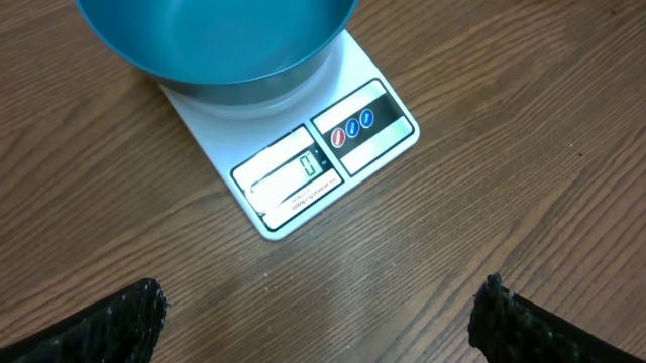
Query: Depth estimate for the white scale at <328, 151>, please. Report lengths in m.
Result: 0.253
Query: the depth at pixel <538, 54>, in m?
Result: 0.310
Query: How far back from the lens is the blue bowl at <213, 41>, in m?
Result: 0.243
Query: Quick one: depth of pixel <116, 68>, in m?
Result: 0.277
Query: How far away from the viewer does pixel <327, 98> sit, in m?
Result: 0.258
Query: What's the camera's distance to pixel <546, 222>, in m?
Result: 0.271
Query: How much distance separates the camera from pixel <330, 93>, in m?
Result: 0.259
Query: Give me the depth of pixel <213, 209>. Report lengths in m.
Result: 0.254
